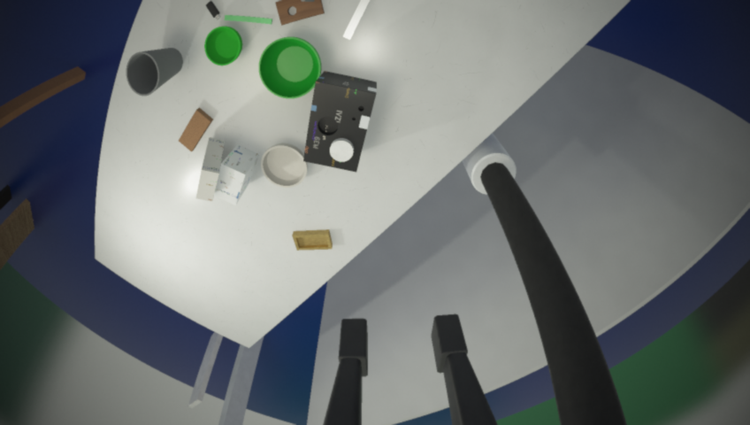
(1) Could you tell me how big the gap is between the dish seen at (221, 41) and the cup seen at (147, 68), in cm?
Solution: 6 centimeters
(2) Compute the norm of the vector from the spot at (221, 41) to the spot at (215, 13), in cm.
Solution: 5 centimeters
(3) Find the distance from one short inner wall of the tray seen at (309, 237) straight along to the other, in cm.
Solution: 7 centimeters
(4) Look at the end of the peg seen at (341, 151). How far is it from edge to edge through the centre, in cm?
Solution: 4 centimeters
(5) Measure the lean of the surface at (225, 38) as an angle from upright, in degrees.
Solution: 90°
